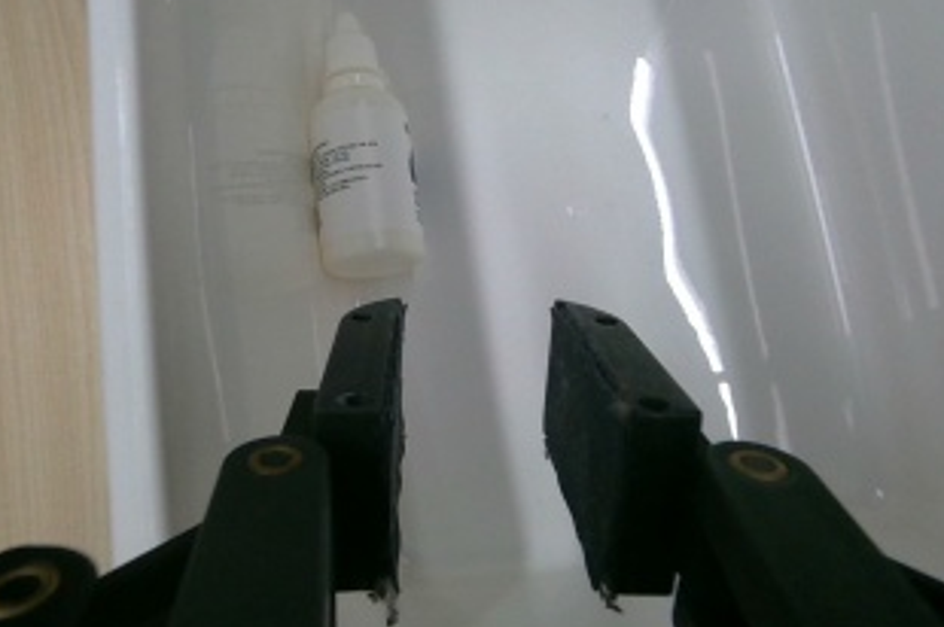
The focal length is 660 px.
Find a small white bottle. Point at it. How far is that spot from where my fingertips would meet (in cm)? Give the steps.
Where the fingertips would meet: pixel (462, 342), depth ≈ 11.2 cm
Small white bottle: pixel (363, 168), depth ≈ 19.8 cm
Ahead = object depth - fingertip depth = 19.8 - 11.2 = 8.6 cm
Right of the fingertips ≈ -2.3 cm
Down from the fingertips ≈ -4.7 cm
Total distance = √(ahead² + right² + down²) = √(8.6² + (-2.3)² + (-4.7)²) = 10.1 cm
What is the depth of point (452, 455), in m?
0.207
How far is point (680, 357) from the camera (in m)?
0.207
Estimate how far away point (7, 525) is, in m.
0.215
